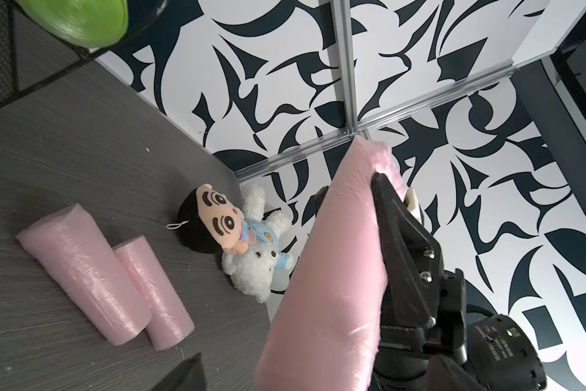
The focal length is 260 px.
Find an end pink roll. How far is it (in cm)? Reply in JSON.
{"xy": [169, 327], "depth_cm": 34.3}
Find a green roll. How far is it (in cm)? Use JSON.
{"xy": [90, 23], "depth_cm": 15.0}
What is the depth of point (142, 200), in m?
0.418
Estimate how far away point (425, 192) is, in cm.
80.5
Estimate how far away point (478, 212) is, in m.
0.758
